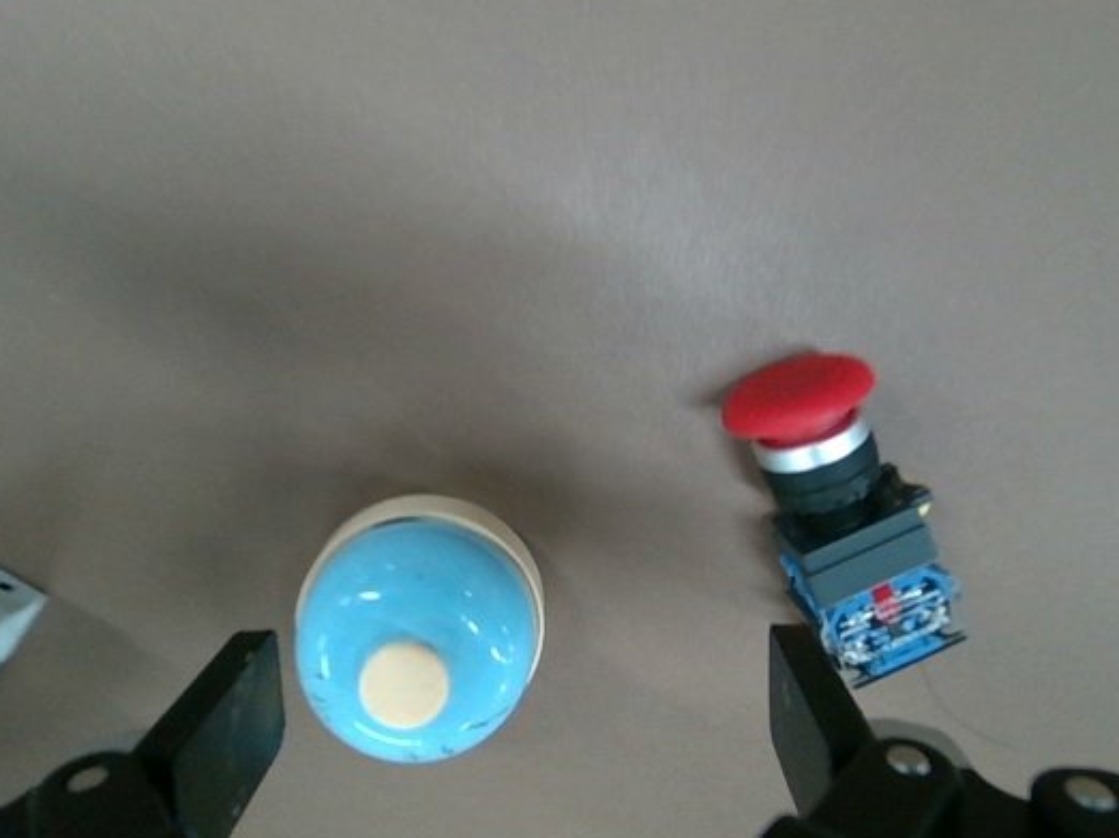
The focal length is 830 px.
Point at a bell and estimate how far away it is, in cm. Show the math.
Pixel: (419, 629)
Opposite edges: (419, 494), (419, 761)
Span in the image = 761 - 494 = 267 px
True span: about 6.3 cm
Depth = focal length * true span / span in the image = 830 * 6.3 / 267 = 19.6 cm
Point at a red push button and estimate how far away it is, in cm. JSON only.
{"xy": [832, 509], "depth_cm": 19.7}
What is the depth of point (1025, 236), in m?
0.22
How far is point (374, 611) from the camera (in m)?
0.19
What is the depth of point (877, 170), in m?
0.22
